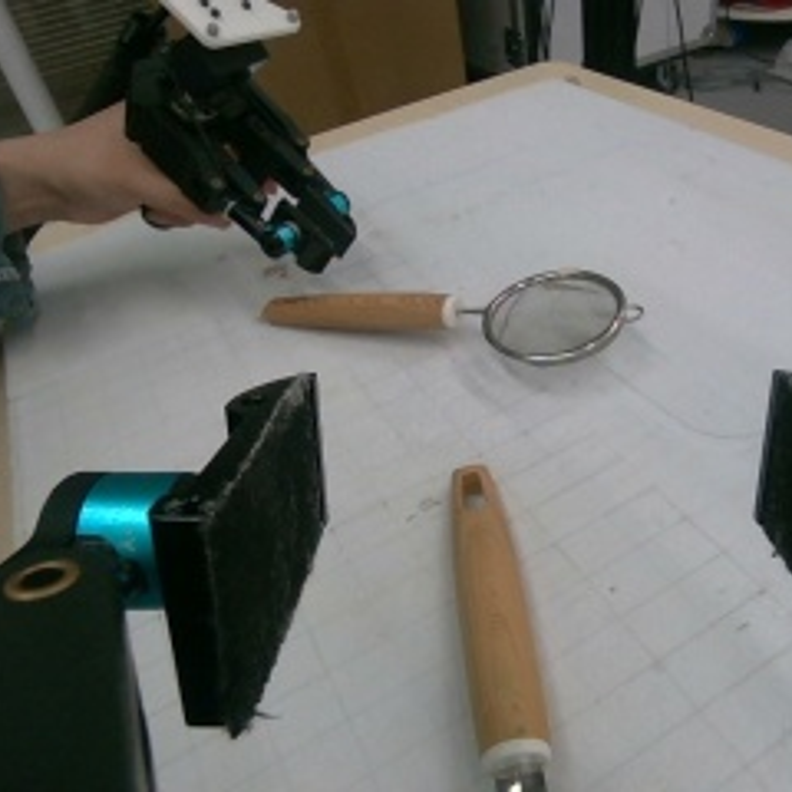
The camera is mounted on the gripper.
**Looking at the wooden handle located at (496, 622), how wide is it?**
2.1 centimeters.

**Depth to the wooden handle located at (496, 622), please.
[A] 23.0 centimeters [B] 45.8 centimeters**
A

